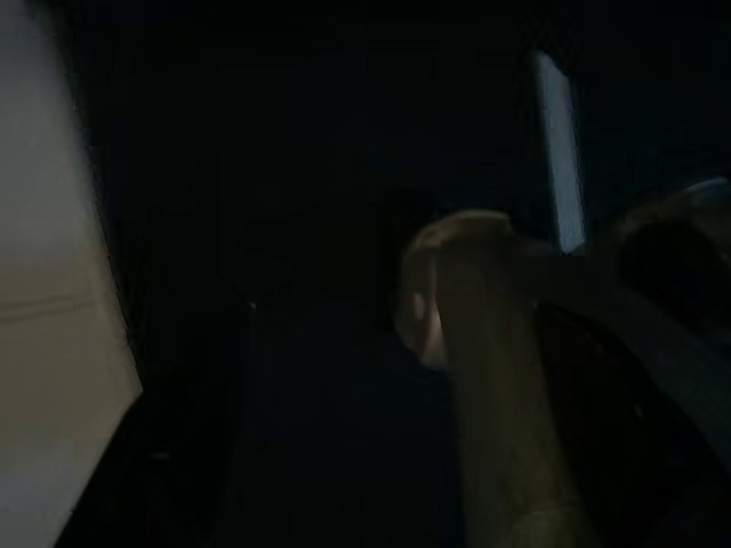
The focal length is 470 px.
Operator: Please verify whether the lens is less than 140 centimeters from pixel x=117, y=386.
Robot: Yes
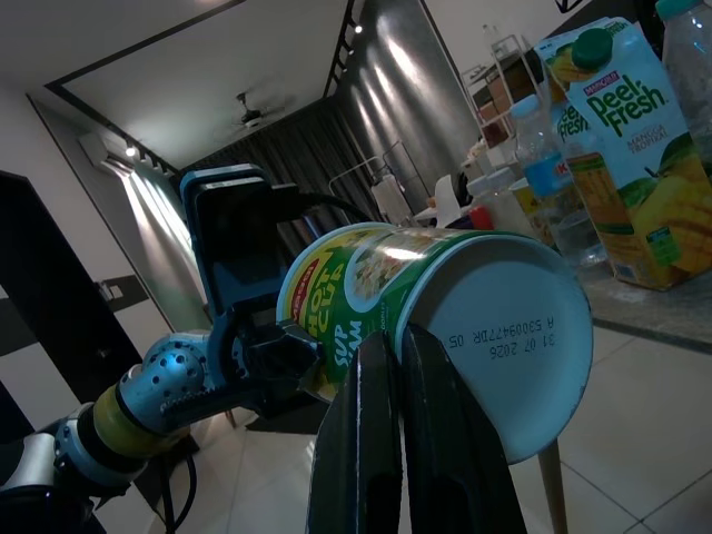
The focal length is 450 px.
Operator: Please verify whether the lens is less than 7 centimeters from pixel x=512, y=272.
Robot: No
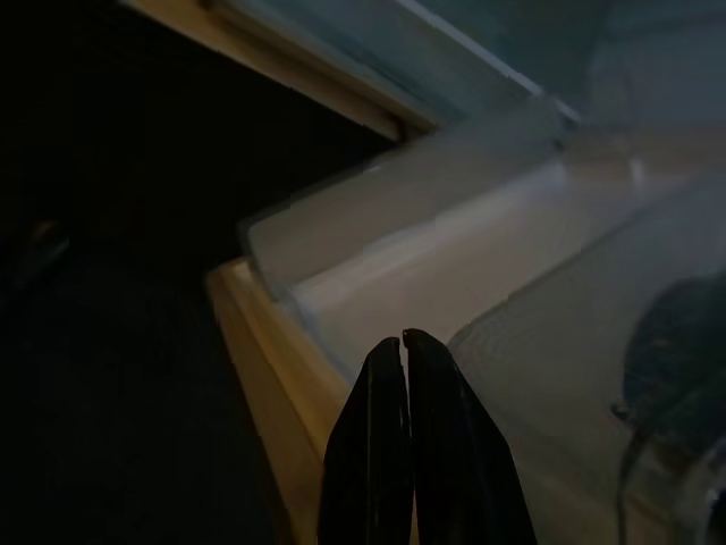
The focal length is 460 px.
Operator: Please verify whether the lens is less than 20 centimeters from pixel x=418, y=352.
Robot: Yes
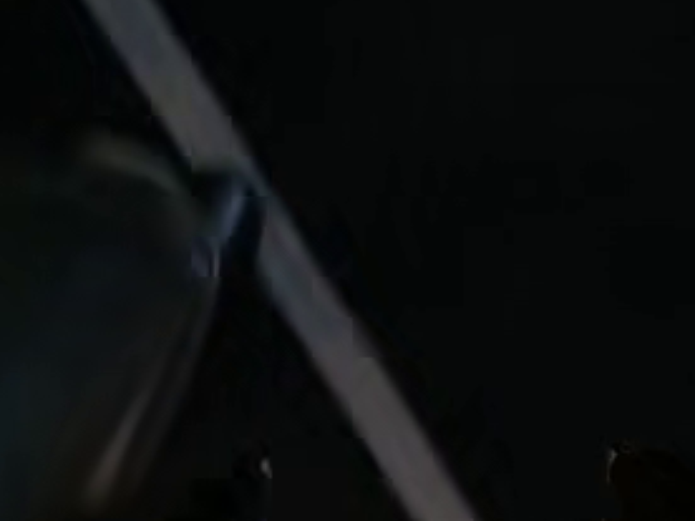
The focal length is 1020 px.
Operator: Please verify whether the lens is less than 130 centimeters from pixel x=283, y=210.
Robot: Yes
